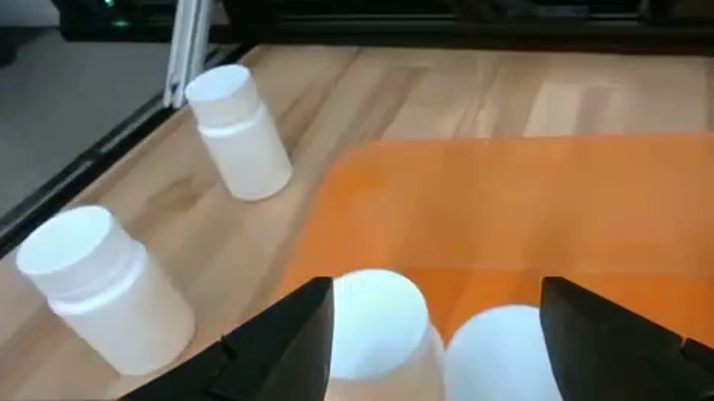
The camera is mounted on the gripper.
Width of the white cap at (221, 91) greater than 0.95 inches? Yes.
